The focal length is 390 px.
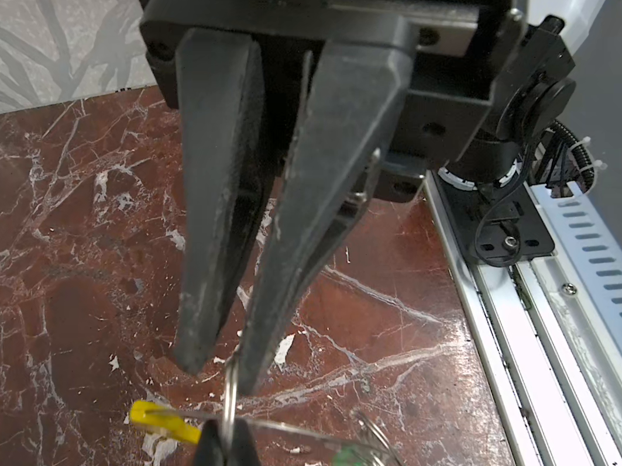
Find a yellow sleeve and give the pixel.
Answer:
(160, 420)

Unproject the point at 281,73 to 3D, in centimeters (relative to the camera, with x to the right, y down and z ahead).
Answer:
(-0.9, -4.1, 10.7)

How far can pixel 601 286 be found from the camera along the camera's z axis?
373mm

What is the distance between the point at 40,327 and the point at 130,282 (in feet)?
0.33

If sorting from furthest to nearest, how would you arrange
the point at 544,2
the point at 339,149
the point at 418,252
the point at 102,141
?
the point at 102,141 > the point at 418,252 > the point at 544,2 > the point at 339,149

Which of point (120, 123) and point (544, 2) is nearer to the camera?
point (544, 2)

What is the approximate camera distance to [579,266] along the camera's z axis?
15.06 inches

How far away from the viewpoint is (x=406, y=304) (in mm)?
369

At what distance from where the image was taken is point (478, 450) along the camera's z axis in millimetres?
311

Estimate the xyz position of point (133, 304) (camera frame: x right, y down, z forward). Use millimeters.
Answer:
(-180, 68, 373)

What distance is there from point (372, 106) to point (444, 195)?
0.34 metres

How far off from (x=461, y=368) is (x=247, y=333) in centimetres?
29.0

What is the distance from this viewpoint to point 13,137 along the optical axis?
0.52 m

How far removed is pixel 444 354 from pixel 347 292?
87 mm

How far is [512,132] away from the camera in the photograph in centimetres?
34.4

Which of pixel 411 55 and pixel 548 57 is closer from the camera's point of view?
pixel 411 55

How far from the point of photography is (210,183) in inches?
3.65

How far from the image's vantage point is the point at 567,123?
1.549 feet
